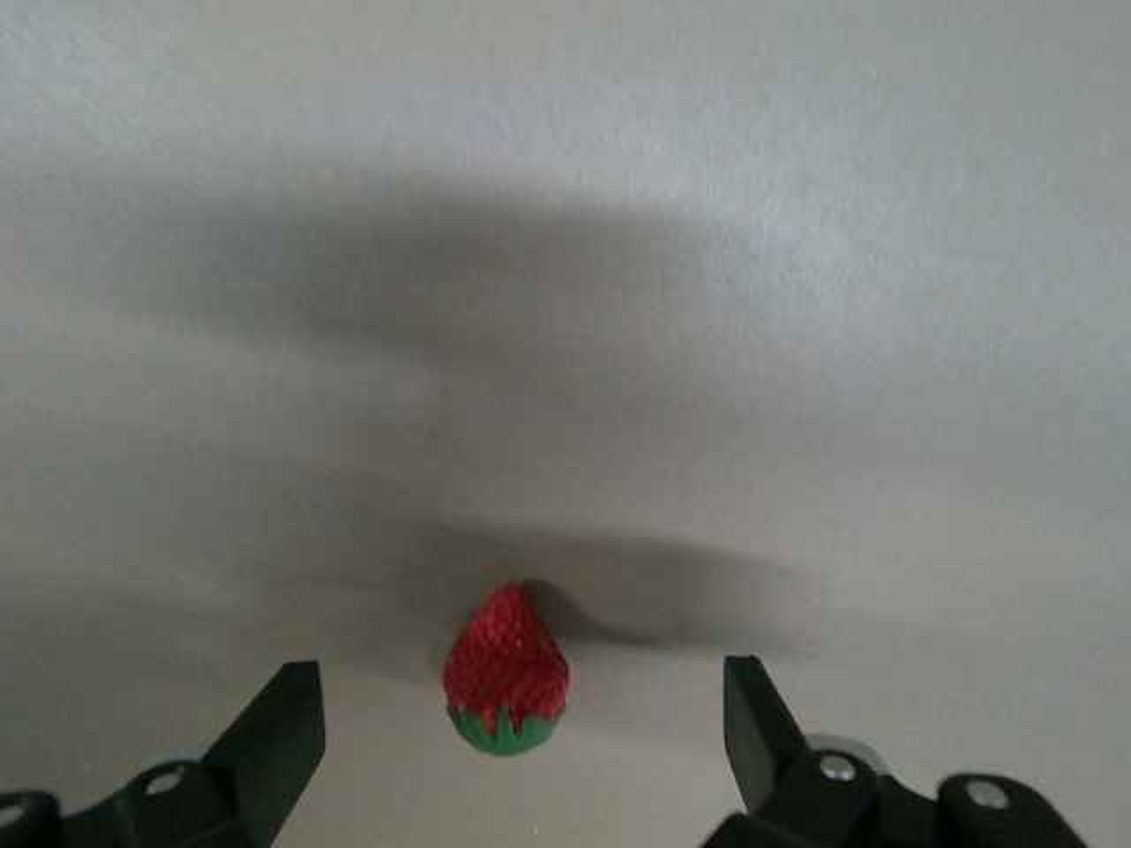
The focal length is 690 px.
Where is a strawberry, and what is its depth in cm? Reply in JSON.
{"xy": [504, 670], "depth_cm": 16.2}
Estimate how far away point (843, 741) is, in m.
0.190
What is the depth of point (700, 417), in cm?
16.7
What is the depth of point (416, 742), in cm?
19.5
